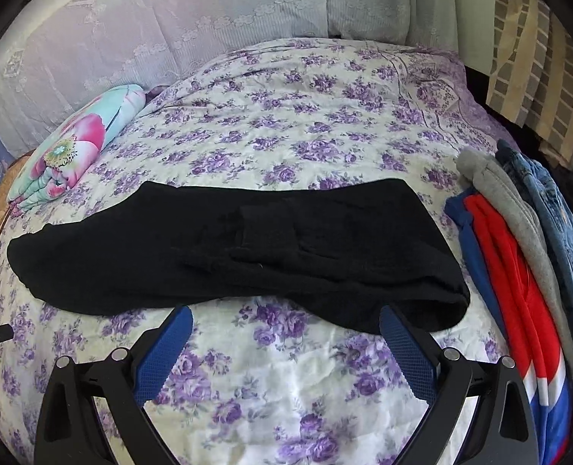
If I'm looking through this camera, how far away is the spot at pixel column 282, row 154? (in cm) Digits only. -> 33
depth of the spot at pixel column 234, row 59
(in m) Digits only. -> 0.49
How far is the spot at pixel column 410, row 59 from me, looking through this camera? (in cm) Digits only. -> 41
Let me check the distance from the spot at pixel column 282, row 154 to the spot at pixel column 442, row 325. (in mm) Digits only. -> 293
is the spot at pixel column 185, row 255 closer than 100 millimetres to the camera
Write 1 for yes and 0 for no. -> 0
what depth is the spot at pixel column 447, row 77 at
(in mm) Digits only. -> 399
